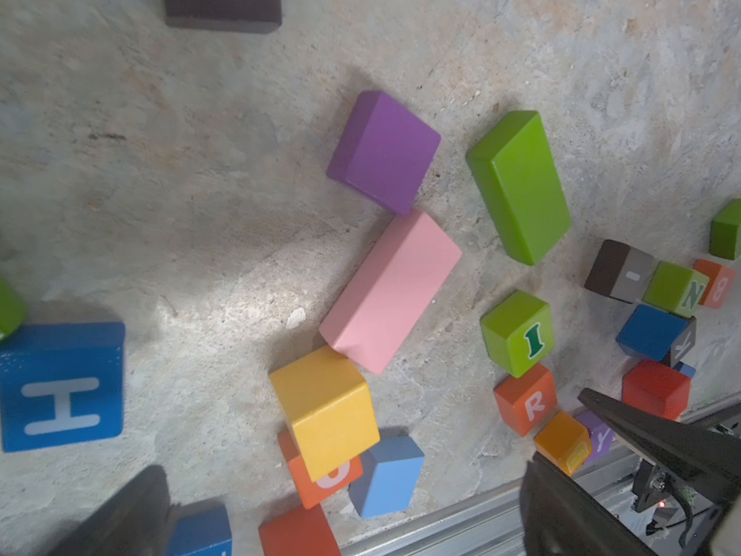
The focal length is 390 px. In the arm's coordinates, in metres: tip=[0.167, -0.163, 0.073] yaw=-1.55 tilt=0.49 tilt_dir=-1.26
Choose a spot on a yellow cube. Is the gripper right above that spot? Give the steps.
Yellow cube: at (323, 392)
Where the gripper would land: (273, 348)
Offset right in the image ≈ 0.011 m
Offset up in the image ≈ -0.007 m
Image right, in the arm's axes = (cos(yaw), sin(yaw)) = (cos(-1.55), sin(-1.55)) = (0.021, -1.000)
Image up, in the arm's axes = (-sin(yaw), cos(yaw)) = (1.000, 0.021)
Move = offset right * image right + offset up * image up = 0.011 * (0.021, -1.000) + (-0.007) * (1.000, 0.021) = (-0.007, -0.011) m
Target = tip + move = (0.167, -0.163) + (-0.007, -0.011) = (0.160, -0.174) m
Distance to move = sqrt((-0.007)^2 + (-0.011)^2) = 0.013 m
Lined up (within 0.02 m)? 0.013 < 0.02, so yes
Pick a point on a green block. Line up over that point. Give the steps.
Green block: at (510, 161)
Where the gripper would land: (273, 348)
Offset right in the image ≈ 0.096 m
Offset up in the image ≈ 0.061 m
Image right, in the arm's axes = (cos(yaw), sin(yaw)) = (cos(-1.55), sin(-1.55)) = (0.021, -1.000)
Image up, in the arm's axes = (-sin(yaw), cos(yaw)) = (1.000, 0.021)
Move = offset right * image right + offset up * image up = 0.096 * (0.021, -1.000) + 0.061 * (1.000, 0.021) = (0.063, -0.095) m
Target = tip + move = (0.167, -0.163) + (0.063, -0.095) = (0.230, -0.258) m
Distance to move = sqrt(0.063^2 + (-0.095)^2) = 0.114 m
Lined up to begin with (within 0.02 m)? 0.114 >= 0.02, so no
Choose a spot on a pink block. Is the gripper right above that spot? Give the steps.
Pink block: at (395, 284)
Where the gripper would land: (273, 348)
Offset right in the image ≈ 0.044 m
Offset up in the image ≈ 0.021 m
Image right, in the arm's axes = (cos(yaw), sin(yaw)) = (cos(-1.55), sin(-1.55)) = (0.021, -1.000)
Image up, in the arm's axes = (-sin(yaw), cos(yaw)) = (1.000, 0.021)
Move = offset right * image right + offset up * image up = 0.044 * (0.021, -1.000) + 0.021 * (1.000, 0.021) = (0.022, -0.044) m
Target = tip + move = (0.167, -0.163) + (0.022, -0.044) = (0.189, -0.207) m
Distance to move = sqrt(0.022^2 + (-0.044)^2) = 0.049 m
Lined up (within 0.02 m)? 0.049 >= 0.02, so no
